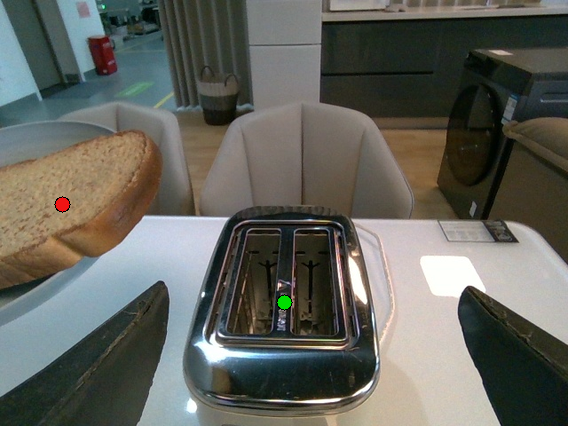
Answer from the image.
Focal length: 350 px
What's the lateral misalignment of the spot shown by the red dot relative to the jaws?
Left: 0.132 metres

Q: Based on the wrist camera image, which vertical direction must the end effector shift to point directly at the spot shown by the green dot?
Down

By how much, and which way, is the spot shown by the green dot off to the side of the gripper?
Left: 0.008 metres

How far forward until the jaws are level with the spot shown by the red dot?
0.097 metres

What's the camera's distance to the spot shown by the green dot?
0.307 metres

